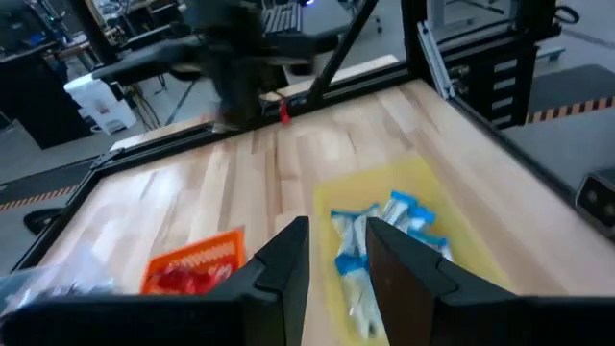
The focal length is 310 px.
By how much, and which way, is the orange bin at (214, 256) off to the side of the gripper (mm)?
Probably 120 mm to the left.
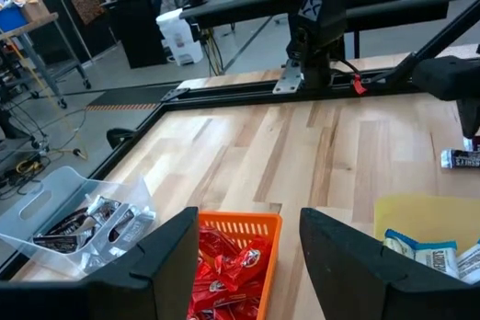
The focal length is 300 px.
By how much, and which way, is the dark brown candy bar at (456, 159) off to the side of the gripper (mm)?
Probably 275 mm to the right.
